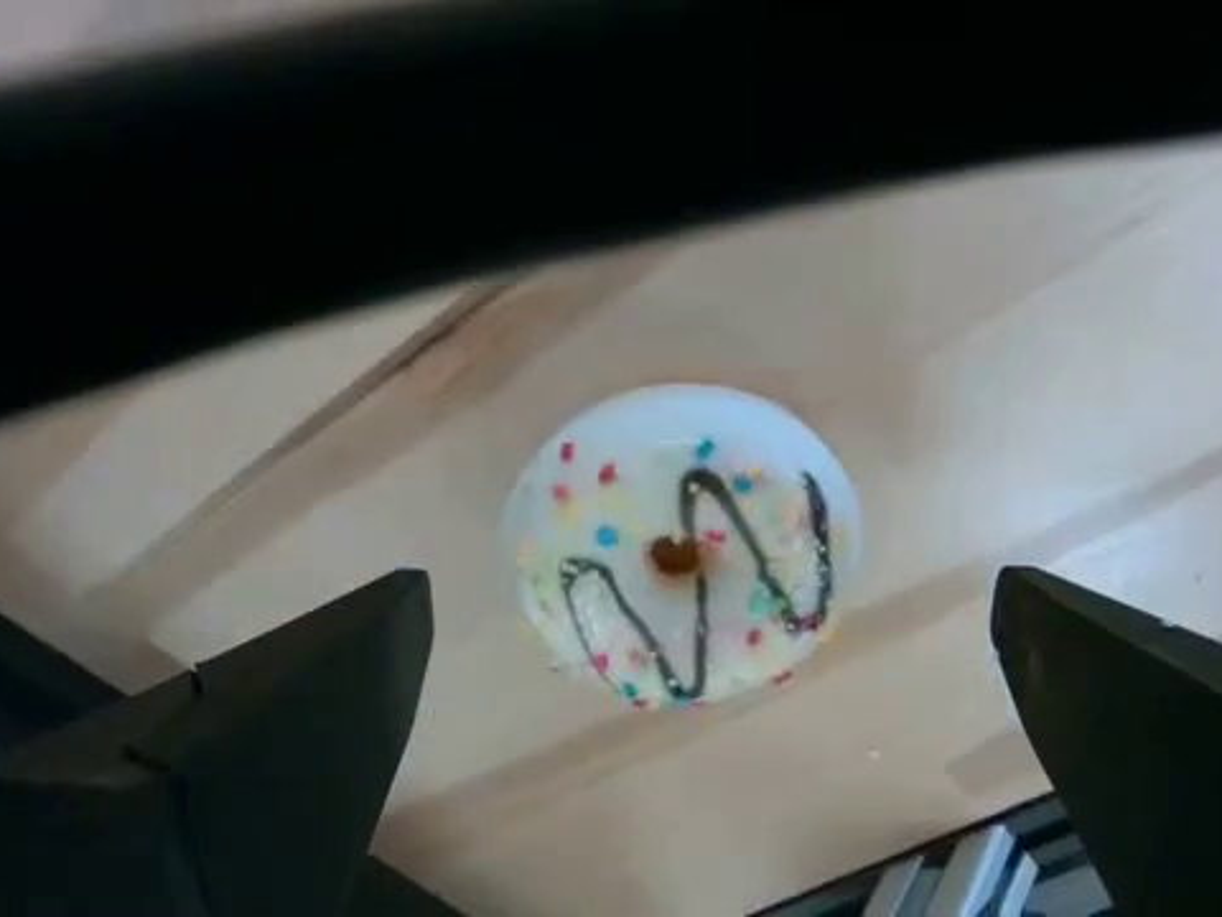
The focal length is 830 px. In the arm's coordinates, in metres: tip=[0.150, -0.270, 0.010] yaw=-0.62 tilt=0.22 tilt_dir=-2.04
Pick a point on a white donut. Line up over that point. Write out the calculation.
White donut: at (686, 467)
Where the gripper would land: (715, 571)
Gap right in the image ≈ -0.004 m
Gap up in the image ≈ 0.017 m
Image right, in the arm's axes = (cos(yaw), sin(yaw)) = (cos(-0.62), sin(-0.62)) = (0.814, -0.581)
Image up, in the arm's axes = (-sin(yaw), cos(yaw)) = (0.581, 0.814)
Move = gap right * image right + gap up * image up = -0.004 * (0.814, -0.581) + 0.017 * (0.581, 0.814) = (0.007, 0.016) m
New position = tip + move = (0.150, -0.270) + (0.007, 0.016) = (0.157, -0.254) m
Distance to move = sqrt(0.007^2 + 0.016^2) = 0.017 m
Lined up to begin with (within 0.02 m)? 0.017 < 0.02, so yes
